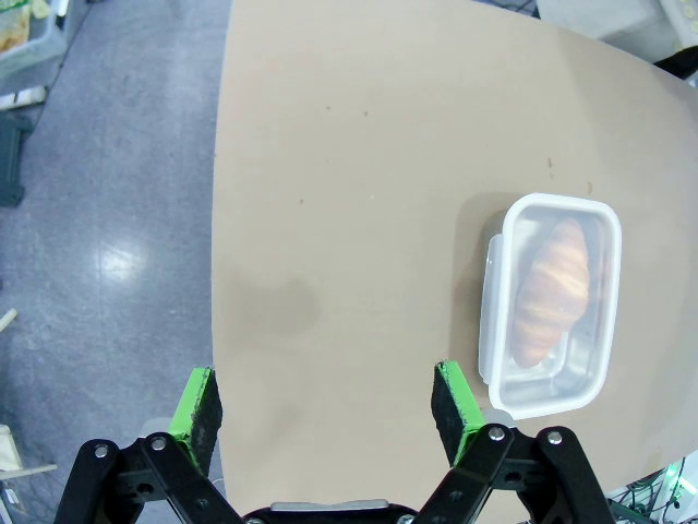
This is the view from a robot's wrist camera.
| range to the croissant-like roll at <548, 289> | 0.356 meters |
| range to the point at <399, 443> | 0.358 meters |
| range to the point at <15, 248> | 1.094 meters |
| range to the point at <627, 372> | 0.379 meters |
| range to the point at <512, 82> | 0.334 meters |
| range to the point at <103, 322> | 1.155 meters |
